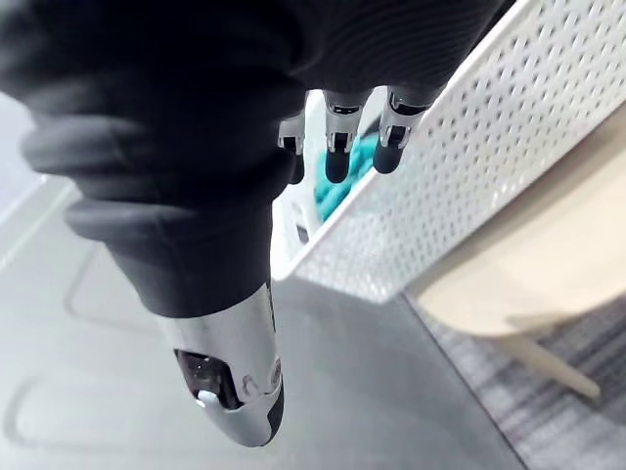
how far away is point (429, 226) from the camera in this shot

Roughly 26.4 cm.

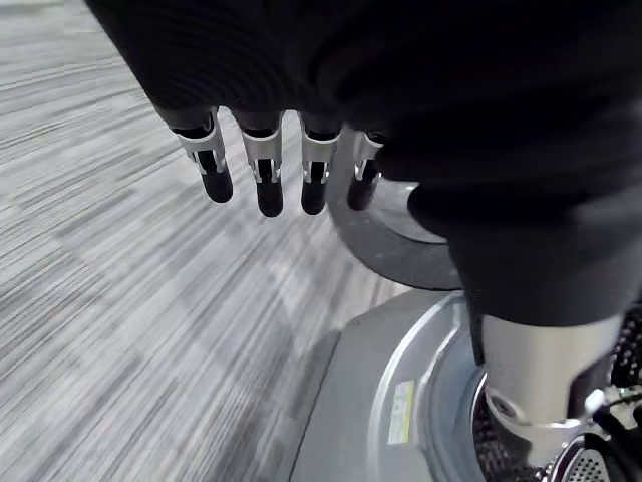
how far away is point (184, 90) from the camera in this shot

Roughly 7.1 cm.

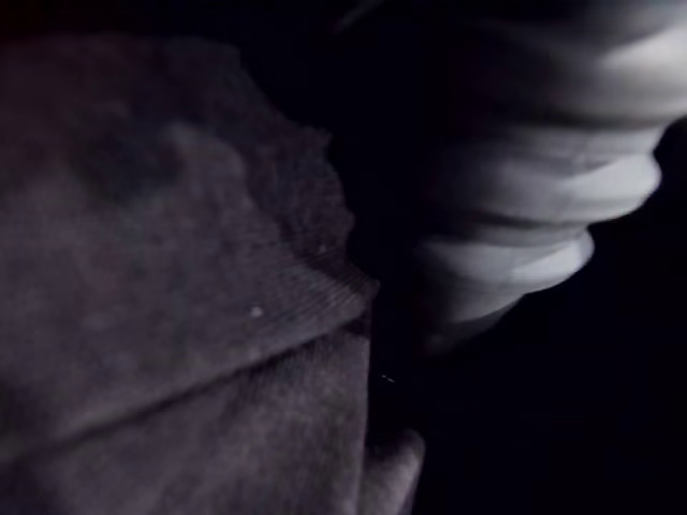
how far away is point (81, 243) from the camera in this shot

Roughly 6.7 cm.

